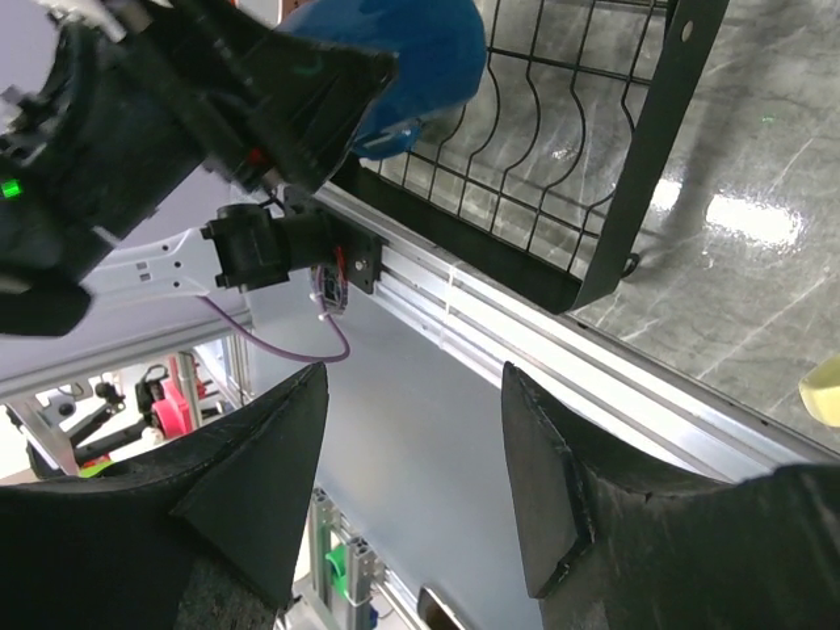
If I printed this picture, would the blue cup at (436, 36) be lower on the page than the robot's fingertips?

no

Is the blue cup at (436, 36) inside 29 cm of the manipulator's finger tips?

yes

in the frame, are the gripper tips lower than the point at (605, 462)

no

